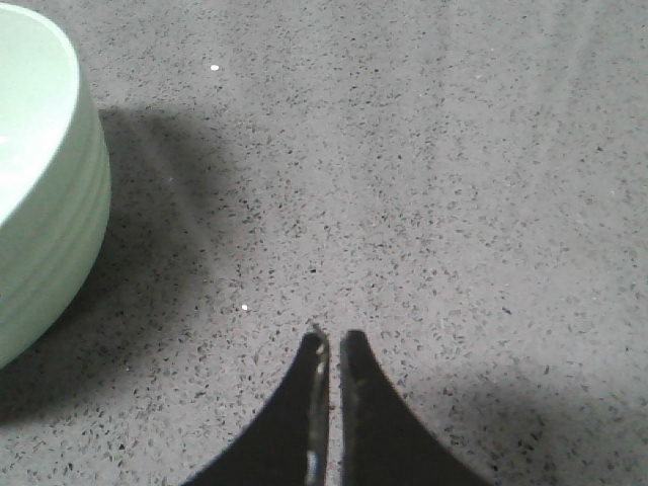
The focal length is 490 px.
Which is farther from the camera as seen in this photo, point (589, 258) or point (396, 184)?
point (396, 184)

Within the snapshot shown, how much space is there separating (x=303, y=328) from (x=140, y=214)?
11.8cm

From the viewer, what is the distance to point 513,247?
23.4 cm

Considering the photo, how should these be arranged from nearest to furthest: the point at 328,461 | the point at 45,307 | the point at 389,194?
the point at 328,461, the point at 45,307, the point at 389,194

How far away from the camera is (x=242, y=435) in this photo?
7.4cm

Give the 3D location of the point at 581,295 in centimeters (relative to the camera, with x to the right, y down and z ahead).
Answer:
(11.0, 2.7, 21.7)

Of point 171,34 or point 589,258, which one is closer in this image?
point 589,258

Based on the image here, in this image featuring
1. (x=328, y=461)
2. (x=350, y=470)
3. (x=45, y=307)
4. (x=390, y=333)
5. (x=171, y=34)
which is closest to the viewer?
(x=350, y=470)

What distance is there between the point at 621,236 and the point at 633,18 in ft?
0.589

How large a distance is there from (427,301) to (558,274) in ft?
0.195

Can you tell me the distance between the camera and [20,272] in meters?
0.167

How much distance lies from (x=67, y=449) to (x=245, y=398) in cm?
7.4

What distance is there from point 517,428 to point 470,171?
5.16 inches

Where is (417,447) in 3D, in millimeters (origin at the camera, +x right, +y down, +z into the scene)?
(13, 30, 70)

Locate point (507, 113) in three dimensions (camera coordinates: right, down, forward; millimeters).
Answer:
(103, -68, 286)

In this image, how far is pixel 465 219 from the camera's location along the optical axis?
0.810 feet

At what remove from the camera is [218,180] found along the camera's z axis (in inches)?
11.11

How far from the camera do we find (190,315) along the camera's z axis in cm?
23.3

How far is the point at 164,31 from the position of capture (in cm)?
38.0

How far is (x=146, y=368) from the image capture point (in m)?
0.220

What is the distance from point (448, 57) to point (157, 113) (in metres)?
0.192

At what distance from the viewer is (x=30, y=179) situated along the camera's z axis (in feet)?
0.527

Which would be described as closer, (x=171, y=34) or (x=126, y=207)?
(x=126, y=207)
